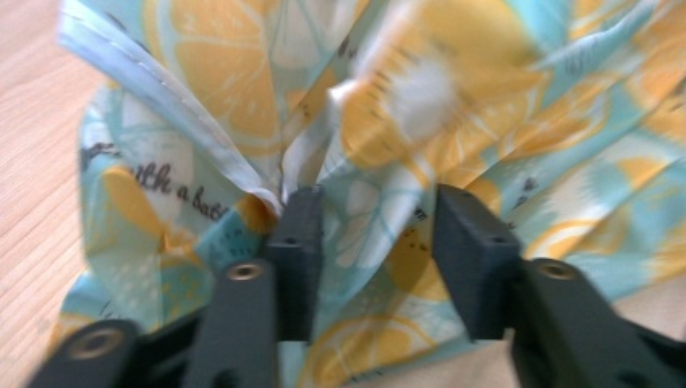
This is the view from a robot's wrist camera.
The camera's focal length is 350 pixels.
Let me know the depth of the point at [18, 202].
Approximately 18.0cm.

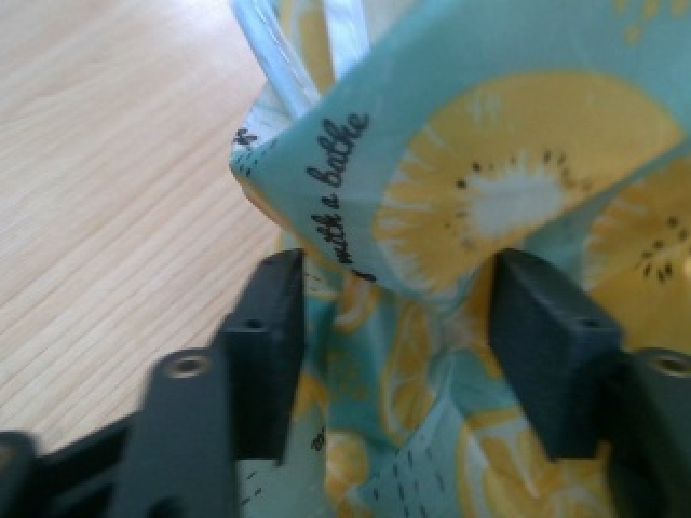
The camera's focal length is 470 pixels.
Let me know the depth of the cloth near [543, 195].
Approximately 9.6cm.

